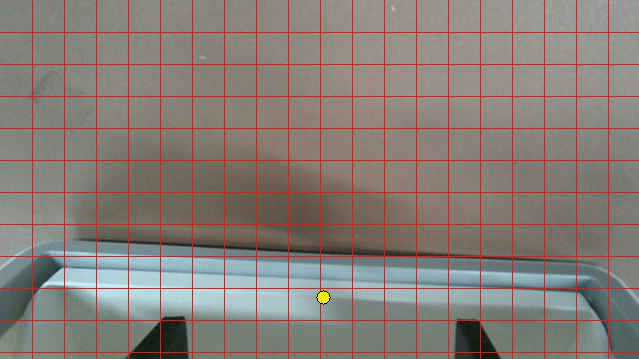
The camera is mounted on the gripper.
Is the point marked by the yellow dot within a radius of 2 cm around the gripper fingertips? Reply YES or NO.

NO

